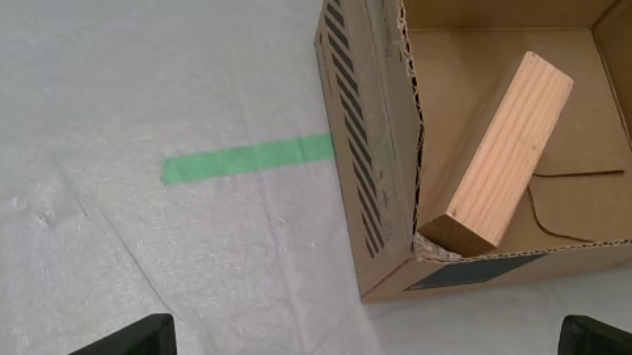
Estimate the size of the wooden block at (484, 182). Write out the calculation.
Actual span: about 12.8 cm
Opposite edges: (453, 250), (542, 59)
Span in pixels = sqrt((542 - 453)^2 + (250 - 59)^2) = 211 px
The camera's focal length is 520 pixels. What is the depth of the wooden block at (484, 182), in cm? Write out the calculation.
Distance from the camera = focal length * actual span / span in pixels = 520 * 12.8 / 211 = 31.5 cm
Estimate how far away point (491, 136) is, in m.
0.293
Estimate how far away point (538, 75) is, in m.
0.306
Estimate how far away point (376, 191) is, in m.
0.269
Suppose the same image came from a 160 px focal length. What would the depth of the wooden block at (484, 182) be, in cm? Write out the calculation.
Distance from the camera = focal length * actual span / span in pixels = 160 * 12.8 / 211 = 9.7 cm
